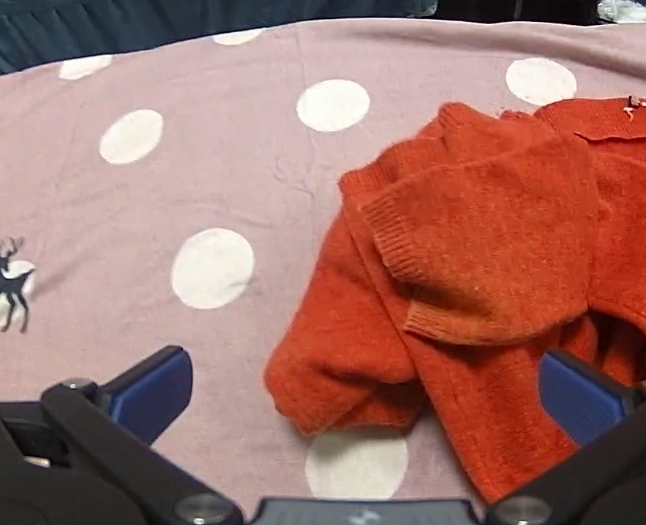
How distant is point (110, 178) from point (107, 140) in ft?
0.129

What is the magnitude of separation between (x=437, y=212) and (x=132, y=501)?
199 mm

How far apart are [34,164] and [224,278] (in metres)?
0.216

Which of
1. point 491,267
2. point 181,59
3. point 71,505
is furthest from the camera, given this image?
point 181,59

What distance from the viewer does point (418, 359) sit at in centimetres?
23.8

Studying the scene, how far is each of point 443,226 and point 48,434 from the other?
0.622 ft

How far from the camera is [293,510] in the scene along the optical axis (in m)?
0.065

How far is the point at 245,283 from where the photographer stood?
0.346 metres

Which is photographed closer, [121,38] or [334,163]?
[334,163]

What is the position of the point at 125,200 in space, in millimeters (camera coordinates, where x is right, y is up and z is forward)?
(-148, 44, 386)

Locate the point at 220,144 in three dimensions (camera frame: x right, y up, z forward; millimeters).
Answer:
(-78, 88, 397)

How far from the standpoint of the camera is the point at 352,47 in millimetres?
422

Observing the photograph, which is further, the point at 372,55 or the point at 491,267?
the point at 372,55

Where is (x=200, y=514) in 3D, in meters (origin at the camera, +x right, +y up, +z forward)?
(-0.016, -0.033, 0.064)

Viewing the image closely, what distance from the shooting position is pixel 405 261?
0.233 metres

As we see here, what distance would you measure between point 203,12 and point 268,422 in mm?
853

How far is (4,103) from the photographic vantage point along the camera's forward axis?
0.443 meters

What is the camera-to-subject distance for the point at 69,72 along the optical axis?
0.453 m

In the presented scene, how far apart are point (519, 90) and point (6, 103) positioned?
18.13 inches

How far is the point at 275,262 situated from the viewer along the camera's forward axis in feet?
1.149

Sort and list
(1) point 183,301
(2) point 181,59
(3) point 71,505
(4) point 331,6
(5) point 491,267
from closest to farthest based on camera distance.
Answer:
1. (3) point 71,505
2. (5) point 491,267
3. (1) point 183,301
4. (2) point 181,59
5. (4) point 331,6

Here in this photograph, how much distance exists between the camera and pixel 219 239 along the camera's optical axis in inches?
14.21

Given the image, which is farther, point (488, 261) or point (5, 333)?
point (5, 333)
